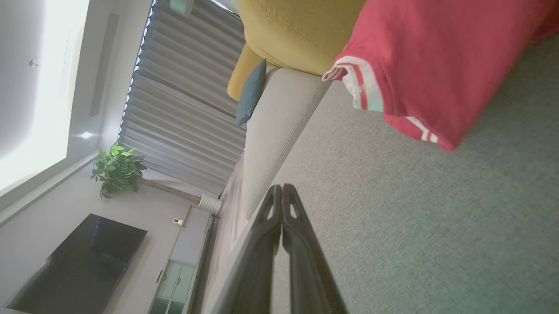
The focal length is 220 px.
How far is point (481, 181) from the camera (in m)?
0.129
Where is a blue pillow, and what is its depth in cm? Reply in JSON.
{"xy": [252, 93], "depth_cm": 166.9}
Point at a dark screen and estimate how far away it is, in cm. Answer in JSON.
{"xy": [83, 257], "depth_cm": 220.7}
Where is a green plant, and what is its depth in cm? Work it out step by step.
Position in the image: (117, 167)
Endpoints: (98, 181), (142, 157)
Span in pixels = √((142 − 98)² + (181 − 157)²) = 50 px
Physical span ≈ 72.1 cm
Distance from the camera = focal length × physical span ÷ span in pixels = 220 × 72.1 ÷ 50 = 317.2 cm
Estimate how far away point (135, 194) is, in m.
3.349
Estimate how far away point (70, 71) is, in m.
2.374
